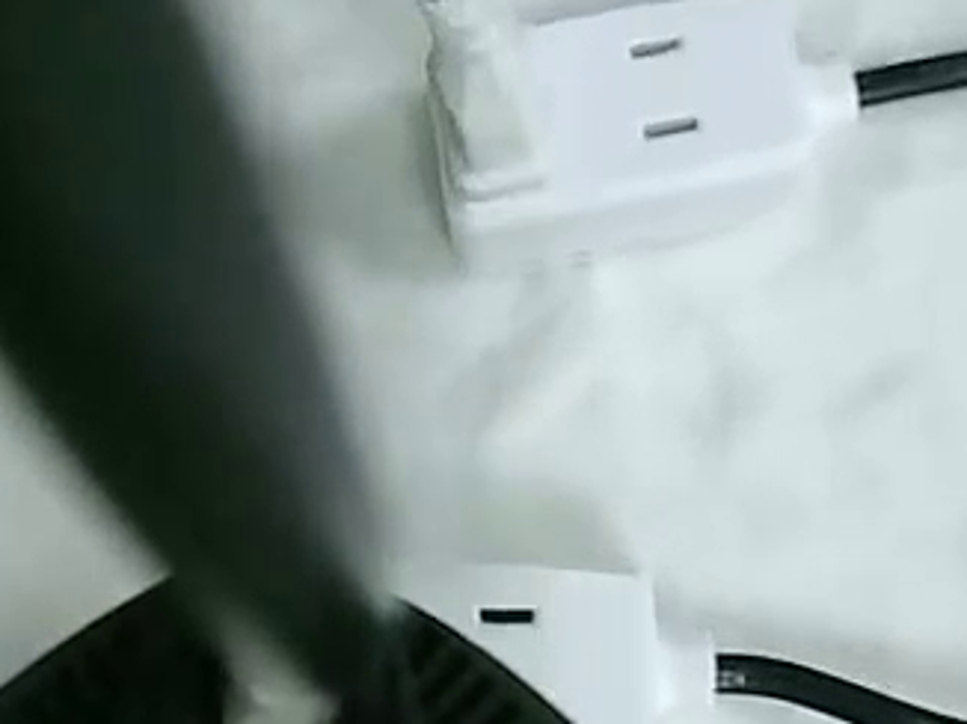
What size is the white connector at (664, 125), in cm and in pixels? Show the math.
Physical size ≈ 6.0 cm
Opposite edges: (438, 133), (850, 120)
Size in the image = √((850 - 438)² + (133 - 120)²) = 412 px
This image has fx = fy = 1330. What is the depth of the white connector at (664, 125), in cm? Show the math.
Distance = focal length · physical size / size in the image = 1330 · 6.0 / 412 = 19.4 cm
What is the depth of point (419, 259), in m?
0.202
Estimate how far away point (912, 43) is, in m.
0.197
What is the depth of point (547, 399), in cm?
19.4
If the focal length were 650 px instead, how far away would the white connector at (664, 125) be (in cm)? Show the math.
Distance = focal length · physical size / size in the image = 650 · 6.0 / 412 = 9.5 cm
